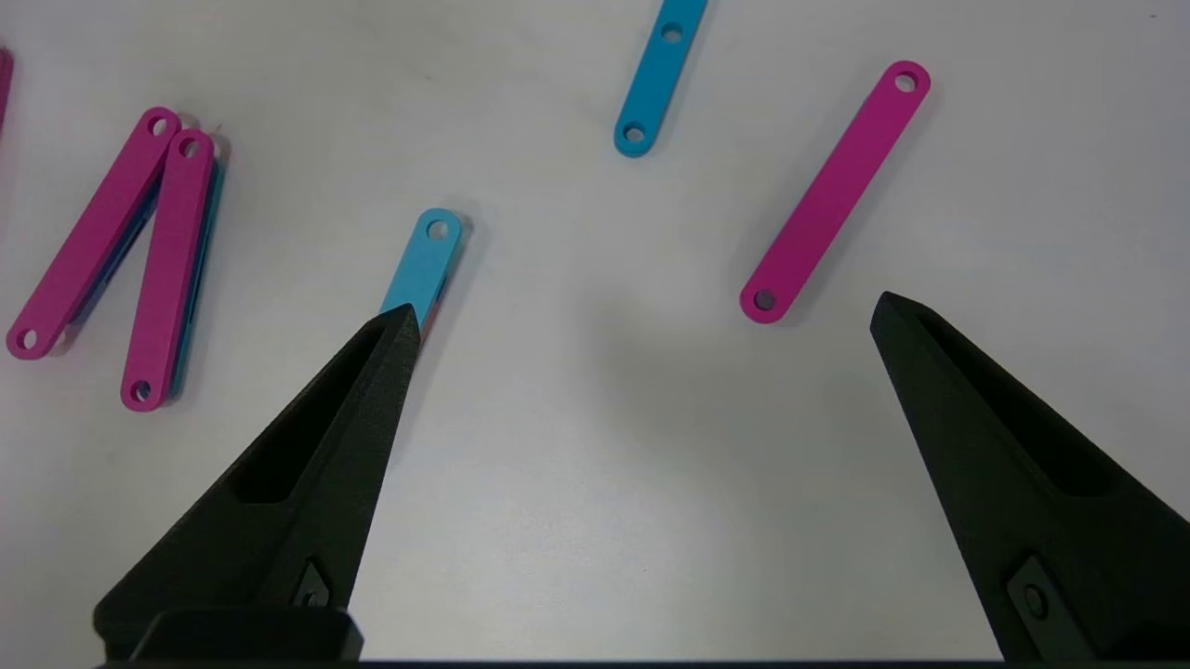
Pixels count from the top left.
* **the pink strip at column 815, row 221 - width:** 1.9 centimeters
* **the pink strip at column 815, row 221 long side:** 13.0 centimeters
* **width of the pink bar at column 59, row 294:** 2.2 centimeters
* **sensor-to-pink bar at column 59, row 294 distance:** 27.0 centimeters
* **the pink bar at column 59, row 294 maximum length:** 12.9 centimeters
